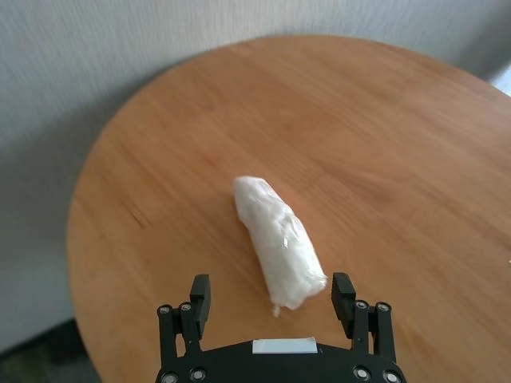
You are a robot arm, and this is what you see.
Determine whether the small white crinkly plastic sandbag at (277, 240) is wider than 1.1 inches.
Yes
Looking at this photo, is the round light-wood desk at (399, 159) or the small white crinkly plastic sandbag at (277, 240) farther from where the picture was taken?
The farther one is the round light-wood desk.
